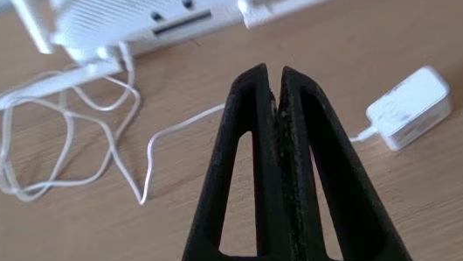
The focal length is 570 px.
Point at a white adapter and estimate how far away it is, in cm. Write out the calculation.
Location: (409, 110)
Edge pixels: (377, 133), (445, 83)
Apparent size = √((445 − 377)² + (133 − 83)²) = 84 px
Real size ≈ 6.1 cm
Distance = focal length × real size / apparent size = 570 × 6.1 / 84 = 41.4 cm
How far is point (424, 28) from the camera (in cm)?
50.1
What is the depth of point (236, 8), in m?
0.519
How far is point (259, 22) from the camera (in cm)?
52.5
